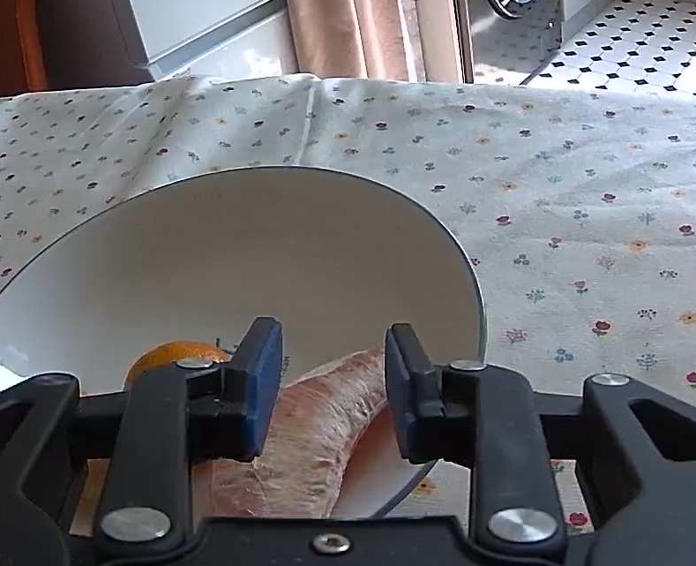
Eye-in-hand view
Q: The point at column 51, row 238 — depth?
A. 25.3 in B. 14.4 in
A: B. 14.4 in
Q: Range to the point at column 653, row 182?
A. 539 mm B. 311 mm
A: B. 311 mm
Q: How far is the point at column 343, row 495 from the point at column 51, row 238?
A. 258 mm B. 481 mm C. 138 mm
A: A. 258 mm
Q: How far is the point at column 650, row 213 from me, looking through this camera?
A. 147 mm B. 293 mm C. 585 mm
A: B. 293 mm
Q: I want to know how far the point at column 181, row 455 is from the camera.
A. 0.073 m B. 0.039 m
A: A. 0.073 m
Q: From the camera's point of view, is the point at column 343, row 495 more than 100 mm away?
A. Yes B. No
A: A. Yes
